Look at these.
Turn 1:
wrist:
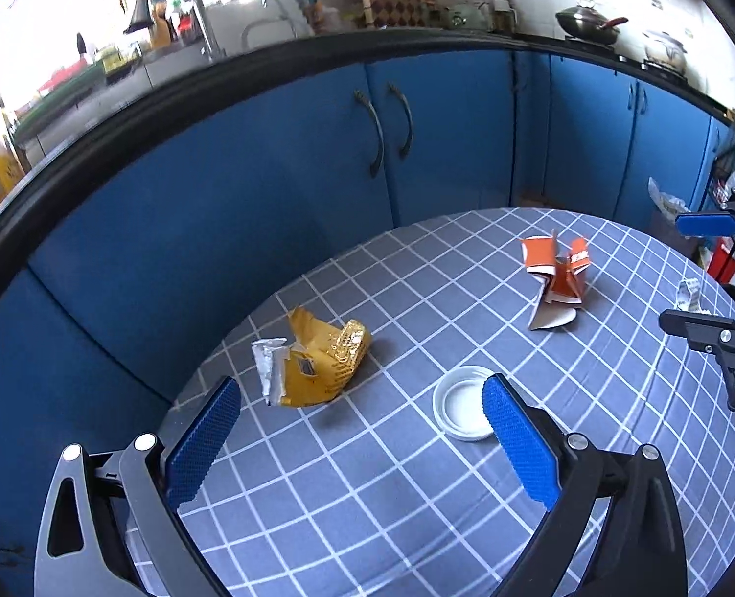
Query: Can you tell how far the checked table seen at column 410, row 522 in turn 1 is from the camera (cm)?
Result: Approximately 11.4 centimetres.
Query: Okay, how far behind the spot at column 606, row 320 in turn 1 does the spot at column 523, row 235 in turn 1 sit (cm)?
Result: 6.9 centimetres, approximately.
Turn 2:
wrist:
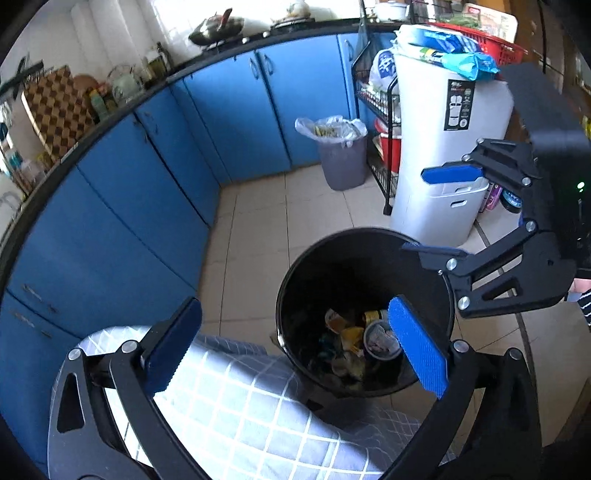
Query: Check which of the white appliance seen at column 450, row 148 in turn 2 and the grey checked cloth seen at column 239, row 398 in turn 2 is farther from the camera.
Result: That's the white appliance.
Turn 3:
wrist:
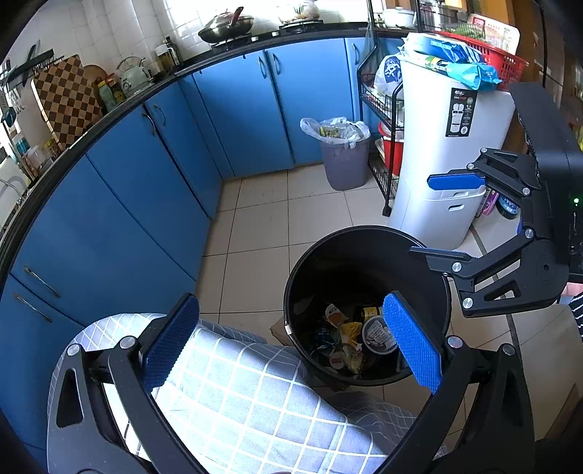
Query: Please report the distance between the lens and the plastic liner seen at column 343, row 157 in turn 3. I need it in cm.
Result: Its depth is about 97.7 centimetres.
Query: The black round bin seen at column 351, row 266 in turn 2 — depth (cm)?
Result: Roughly 36.4 centimetres from the viewpoint.
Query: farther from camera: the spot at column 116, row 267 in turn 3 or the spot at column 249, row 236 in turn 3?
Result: That's the spot at column 249, row 236 in turn 3.
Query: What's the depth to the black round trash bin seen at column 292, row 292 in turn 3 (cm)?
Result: 28.4 centimetres or so.
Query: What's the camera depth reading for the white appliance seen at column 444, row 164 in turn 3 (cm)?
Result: The white appliance seen at column 444, row 164 in turn 3 sits about 48.0 centimetres away.
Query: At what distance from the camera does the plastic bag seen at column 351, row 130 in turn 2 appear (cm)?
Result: It's roughly 90.6 centimetres from the lens.
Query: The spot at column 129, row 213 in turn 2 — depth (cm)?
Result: That's 58.3 centimetres.
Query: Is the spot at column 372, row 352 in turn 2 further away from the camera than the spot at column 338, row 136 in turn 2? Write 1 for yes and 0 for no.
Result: 0
